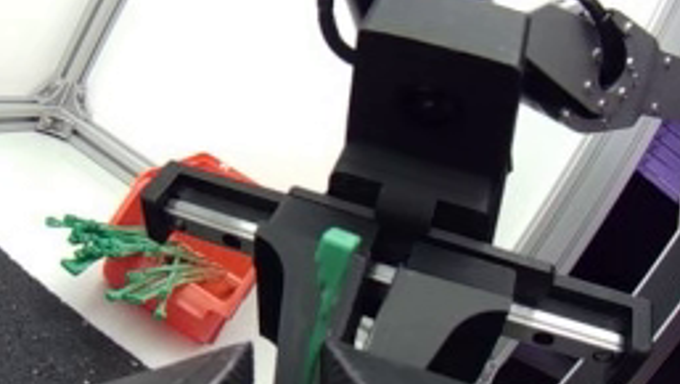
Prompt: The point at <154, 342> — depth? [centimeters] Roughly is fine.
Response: 53 centimeters

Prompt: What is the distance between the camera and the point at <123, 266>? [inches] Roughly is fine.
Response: 21 inches

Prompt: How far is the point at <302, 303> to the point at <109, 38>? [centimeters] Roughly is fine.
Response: 84 centimeters

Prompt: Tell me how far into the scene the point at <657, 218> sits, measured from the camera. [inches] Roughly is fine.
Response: 55 inches

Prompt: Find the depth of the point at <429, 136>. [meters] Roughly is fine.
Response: 0.16 meters

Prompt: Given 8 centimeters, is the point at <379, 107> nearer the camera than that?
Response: no

